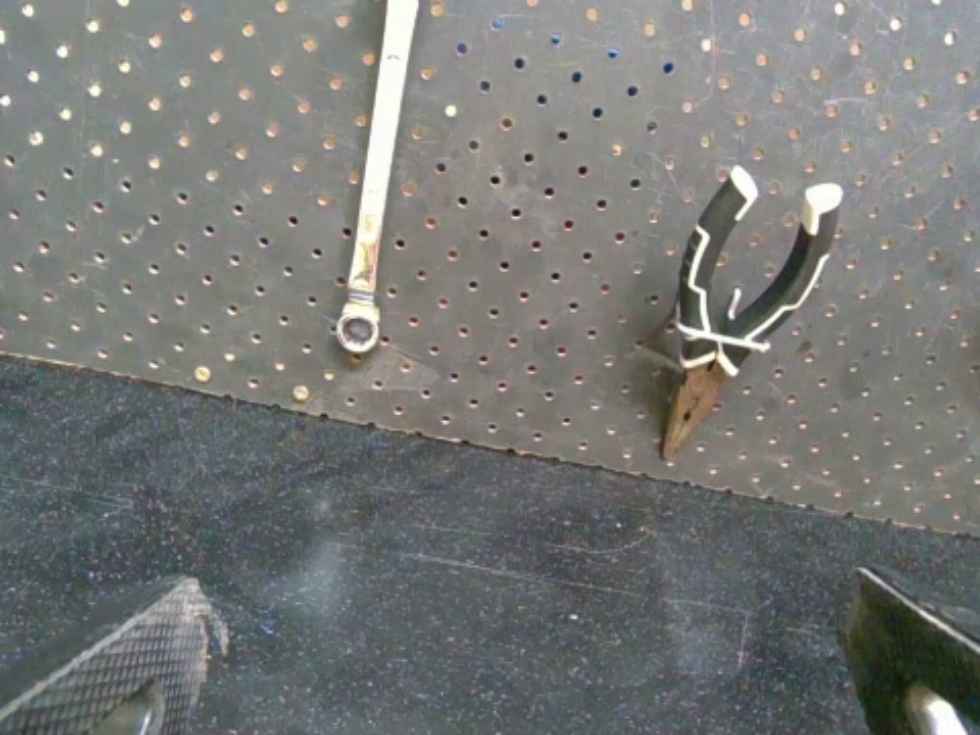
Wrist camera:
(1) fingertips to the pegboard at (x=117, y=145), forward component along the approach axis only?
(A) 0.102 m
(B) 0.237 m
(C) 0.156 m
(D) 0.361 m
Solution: B
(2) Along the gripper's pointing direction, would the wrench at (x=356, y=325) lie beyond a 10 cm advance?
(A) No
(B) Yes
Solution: B
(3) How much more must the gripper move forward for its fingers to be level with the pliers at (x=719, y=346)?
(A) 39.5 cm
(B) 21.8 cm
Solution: B
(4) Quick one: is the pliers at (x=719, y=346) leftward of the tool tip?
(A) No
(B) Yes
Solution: A
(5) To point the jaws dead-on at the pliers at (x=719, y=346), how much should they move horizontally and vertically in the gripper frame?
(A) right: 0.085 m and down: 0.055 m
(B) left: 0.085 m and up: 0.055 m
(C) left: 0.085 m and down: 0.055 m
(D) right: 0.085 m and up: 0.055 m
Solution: A
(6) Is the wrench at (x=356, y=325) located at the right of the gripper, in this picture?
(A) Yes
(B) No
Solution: B
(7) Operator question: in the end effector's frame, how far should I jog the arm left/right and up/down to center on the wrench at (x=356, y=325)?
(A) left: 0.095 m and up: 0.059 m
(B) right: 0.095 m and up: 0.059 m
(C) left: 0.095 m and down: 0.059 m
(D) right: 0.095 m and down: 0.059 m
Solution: C
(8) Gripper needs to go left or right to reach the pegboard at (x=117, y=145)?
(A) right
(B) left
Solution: B
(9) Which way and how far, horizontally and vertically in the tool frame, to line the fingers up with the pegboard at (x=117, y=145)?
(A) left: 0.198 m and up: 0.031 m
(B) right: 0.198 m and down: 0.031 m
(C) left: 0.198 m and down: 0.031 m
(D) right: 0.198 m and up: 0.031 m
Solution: A
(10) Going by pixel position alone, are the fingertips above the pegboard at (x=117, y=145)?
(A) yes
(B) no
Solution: B
